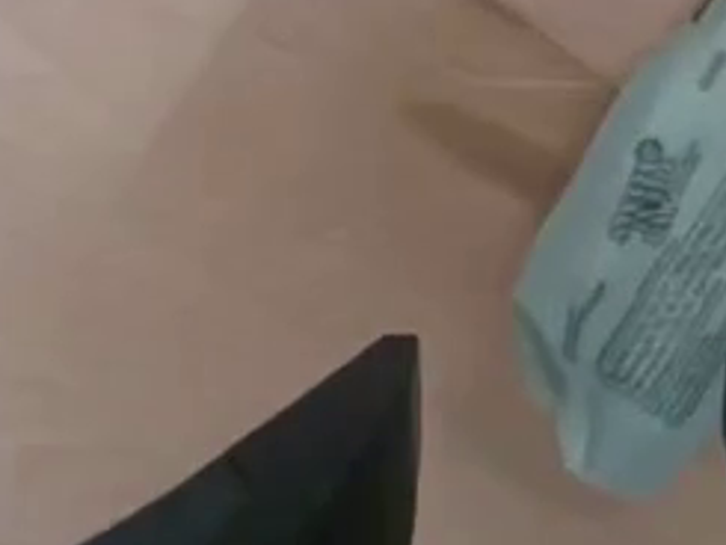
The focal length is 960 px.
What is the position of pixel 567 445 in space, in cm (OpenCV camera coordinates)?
(2.8, 2.3, 12.7)

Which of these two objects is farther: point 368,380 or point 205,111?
point 205,111

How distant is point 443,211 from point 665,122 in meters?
0.030

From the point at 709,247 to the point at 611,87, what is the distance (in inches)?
0.93

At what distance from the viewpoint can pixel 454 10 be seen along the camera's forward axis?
11.7 centimetres

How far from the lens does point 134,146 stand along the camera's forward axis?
0.418 ft

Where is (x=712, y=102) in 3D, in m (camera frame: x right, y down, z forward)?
(0.043, -0.021, 0.112)

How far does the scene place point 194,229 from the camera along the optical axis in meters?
0.129

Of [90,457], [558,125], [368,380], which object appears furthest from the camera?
[90,457]

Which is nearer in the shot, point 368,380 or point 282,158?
point 368,380

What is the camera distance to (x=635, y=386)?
0.402ft

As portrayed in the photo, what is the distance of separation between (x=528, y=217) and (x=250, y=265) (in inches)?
1.46

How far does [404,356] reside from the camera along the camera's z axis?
0.306 ft

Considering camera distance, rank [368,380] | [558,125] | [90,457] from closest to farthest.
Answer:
[368,380]
[558,125]
[90,457]

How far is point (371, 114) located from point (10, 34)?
47 mm

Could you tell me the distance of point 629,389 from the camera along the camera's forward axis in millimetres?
123

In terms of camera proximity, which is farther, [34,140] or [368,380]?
[34,140]

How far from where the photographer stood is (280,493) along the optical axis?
0.222 ft

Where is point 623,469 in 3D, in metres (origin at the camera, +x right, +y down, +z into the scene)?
(0.035, 0.026, 0.126)

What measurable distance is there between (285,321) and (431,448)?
0.026 meters

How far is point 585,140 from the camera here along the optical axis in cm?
11.9

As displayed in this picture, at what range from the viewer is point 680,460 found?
12.5cm
